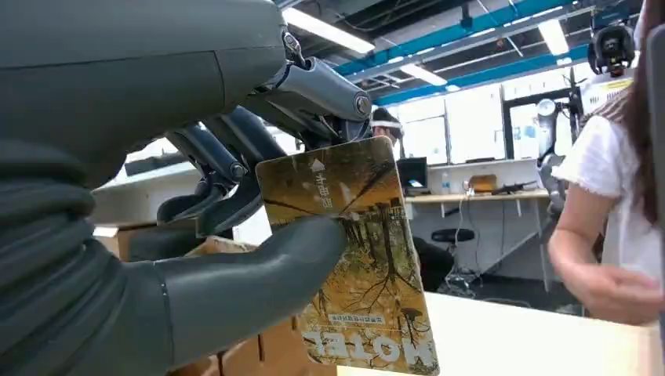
### I'd like to know the distance between point (455, 277) and point (585, 102). Use feet. Tell me briefly.
4.8 feet

### How far away does point (488, 211) sit from the point where this was shot? Use feet. Tell me briefly.
Somewhere near 8.0 feet.

### camera to point (455, 277) distance pls
Use feet. Tell me briefly.
Depth: 8.1 feet.

### How far is point (626, 38) from where the picture was taken? Use feet. Tell me briefly.
5.0 feet from the camera.

### What's the camera's distance to point (163, 247)? Use feet. Answer in a sentence.
Point (163, 247) sits about 2.1 feet away.

